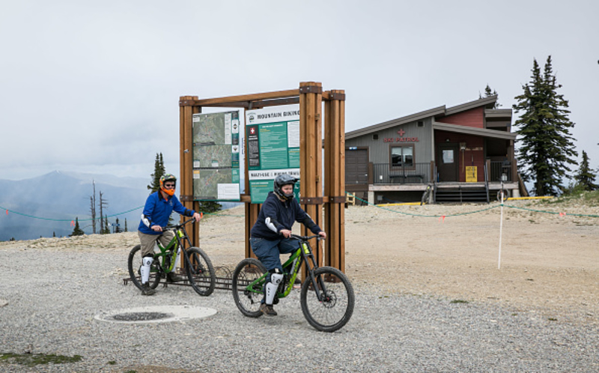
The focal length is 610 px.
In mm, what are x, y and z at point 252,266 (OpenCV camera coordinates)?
(-619, 1055, 8047)

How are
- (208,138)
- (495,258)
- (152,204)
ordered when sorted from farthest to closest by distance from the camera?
(495,258)
(208,138)
(152,204)

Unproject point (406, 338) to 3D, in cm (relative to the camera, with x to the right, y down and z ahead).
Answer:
(112, 159, 636)

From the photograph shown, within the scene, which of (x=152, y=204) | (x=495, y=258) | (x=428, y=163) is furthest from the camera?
(x=428, y=163)

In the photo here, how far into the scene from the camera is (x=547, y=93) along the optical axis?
44188 mm

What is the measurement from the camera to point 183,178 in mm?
11555

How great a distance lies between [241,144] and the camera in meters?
10.8

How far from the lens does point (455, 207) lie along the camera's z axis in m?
27.8

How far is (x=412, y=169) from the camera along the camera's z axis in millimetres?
34031

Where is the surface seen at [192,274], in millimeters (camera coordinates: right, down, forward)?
(-1613, 1330, 9195)

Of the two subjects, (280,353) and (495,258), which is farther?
(495,258)

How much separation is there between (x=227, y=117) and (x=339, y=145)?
215 centimetres

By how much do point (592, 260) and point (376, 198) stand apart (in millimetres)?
20220

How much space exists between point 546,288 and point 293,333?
202 inches

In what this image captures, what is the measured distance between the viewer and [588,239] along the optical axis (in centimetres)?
1811

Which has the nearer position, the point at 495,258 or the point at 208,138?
the point at 208,138

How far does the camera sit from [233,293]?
25.5 ft

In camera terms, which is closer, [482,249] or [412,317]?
[412,317]

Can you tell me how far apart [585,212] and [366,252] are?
39.8 feet

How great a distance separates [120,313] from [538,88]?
42.4m

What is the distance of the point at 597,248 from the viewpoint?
53.4ft

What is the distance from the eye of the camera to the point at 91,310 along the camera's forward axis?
803cm

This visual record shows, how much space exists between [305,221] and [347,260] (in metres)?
6.99
